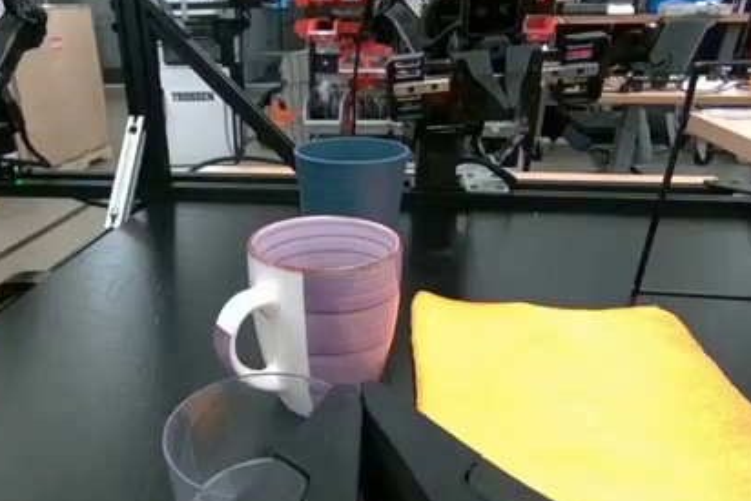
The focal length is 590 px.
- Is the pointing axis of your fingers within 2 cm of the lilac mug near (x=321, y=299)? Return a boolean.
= False
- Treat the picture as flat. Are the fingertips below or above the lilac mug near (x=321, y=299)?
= Below
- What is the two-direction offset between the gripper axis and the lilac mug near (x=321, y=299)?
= 0.1 cm right, then 4.6 cm down
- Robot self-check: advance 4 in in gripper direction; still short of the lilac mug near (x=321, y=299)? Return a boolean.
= True
